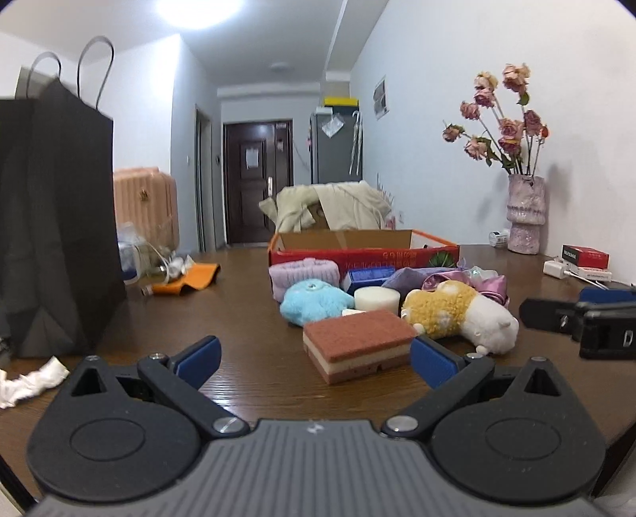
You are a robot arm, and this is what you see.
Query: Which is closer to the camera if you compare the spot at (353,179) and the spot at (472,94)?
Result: the spot at (472,94)
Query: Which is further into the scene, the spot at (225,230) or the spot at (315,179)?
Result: the spot at (225,230)
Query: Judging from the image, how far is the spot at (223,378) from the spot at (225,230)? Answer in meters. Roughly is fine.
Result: 4.9 metres
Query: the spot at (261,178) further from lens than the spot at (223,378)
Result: yes
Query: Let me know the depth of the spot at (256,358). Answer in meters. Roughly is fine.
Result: 0.3 metres
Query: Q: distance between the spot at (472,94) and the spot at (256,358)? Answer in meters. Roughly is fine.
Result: 1.3 metres
